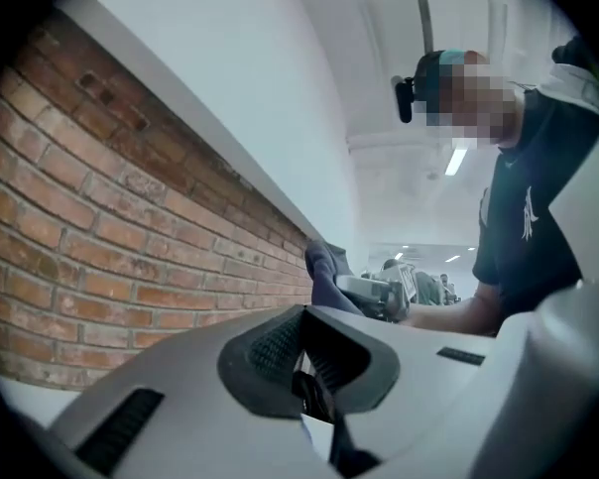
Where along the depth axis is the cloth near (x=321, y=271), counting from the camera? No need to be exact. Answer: Roughly 21cm.
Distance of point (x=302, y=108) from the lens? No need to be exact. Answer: It's about 58cm away.
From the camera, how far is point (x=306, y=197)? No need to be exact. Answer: The depth is 68cm.
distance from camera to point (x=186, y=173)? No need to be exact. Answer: It's roughly 33cm from the lens.
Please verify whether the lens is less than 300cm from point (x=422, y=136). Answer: Yes.
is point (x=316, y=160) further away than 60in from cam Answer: No.
